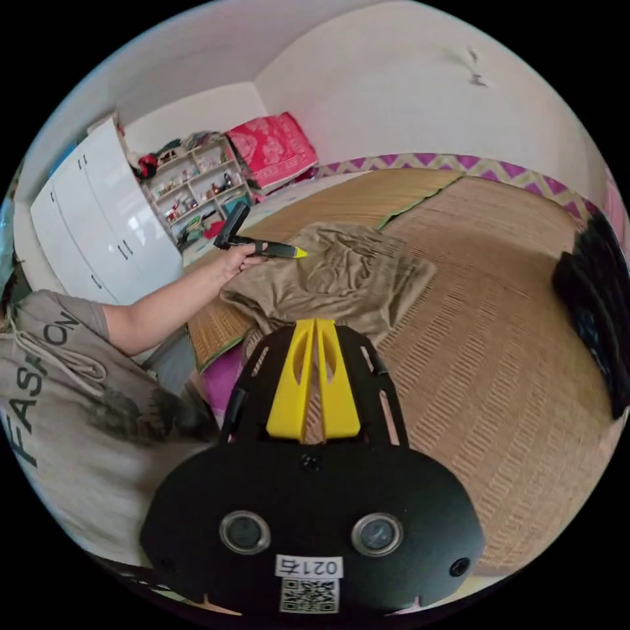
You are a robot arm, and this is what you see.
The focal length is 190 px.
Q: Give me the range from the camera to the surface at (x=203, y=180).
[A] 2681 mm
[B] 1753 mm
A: B
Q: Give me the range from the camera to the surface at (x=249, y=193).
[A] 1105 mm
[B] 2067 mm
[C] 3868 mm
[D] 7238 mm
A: B
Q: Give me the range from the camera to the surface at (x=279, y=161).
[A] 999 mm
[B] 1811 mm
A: B
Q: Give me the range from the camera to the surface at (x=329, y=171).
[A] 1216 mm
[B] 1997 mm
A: B
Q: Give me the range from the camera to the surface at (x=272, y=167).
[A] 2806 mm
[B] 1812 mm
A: B
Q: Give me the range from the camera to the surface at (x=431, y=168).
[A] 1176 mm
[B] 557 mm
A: A
